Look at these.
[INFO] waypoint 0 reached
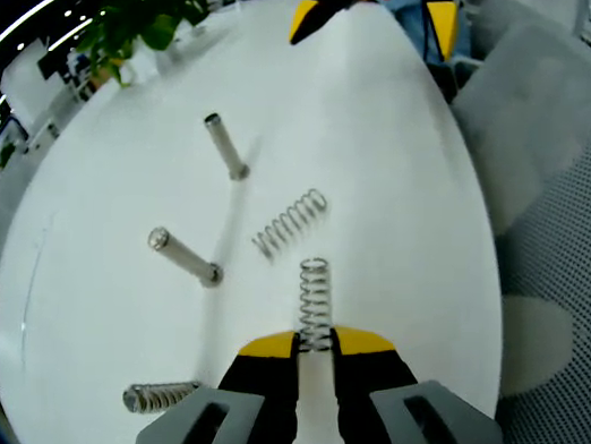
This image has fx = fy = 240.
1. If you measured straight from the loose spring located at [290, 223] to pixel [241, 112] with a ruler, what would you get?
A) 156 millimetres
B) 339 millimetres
A) 156 millimetres
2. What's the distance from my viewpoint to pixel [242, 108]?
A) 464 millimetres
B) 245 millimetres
B) 245 millimetres
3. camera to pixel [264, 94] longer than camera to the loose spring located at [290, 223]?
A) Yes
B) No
A) Yes
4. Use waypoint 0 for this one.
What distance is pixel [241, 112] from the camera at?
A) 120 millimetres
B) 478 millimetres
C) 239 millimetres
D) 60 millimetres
C) 239 millimetres
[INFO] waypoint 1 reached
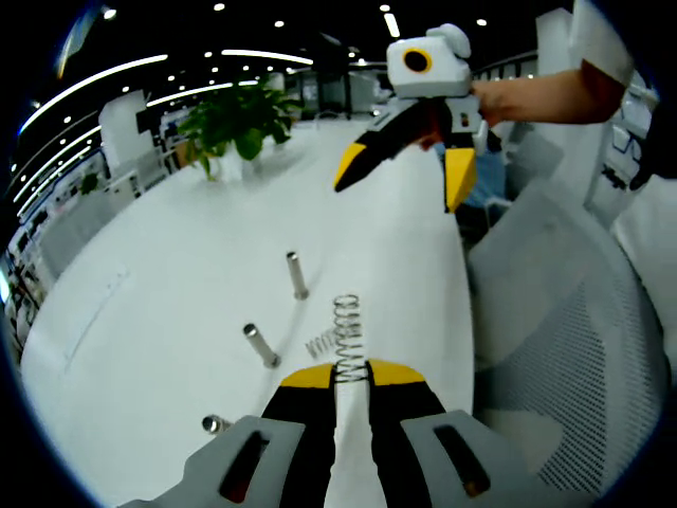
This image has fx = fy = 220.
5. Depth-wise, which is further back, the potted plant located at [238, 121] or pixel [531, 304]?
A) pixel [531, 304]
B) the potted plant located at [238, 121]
B) the potted plant located at [238, 121]
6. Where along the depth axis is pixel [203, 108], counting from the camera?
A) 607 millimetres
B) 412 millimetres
B) 412 millimetres
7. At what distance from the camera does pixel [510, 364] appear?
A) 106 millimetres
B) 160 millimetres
B) 160 millimetres
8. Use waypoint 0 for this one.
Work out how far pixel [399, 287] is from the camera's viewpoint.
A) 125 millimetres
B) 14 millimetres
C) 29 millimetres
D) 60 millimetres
A) 125 millimetres
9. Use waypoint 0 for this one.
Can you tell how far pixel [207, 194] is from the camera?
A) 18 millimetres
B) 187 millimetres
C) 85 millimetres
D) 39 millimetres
B) 187 millimetres
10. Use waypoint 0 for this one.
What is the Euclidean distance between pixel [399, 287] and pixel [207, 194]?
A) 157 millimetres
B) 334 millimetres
A) 157 millimetres
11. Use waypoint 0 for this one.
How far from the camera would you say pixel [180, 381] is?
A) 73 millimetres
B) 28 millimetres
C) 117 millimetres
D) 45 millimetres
C) 117 millimetres
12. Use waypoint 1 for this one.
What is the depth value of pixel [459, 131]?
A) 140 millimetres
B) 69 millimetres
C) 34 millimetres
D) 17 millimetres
A) 140 millimetres
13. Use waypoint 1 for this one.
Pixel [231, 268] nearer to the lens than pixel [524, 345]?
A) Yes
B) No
B) No
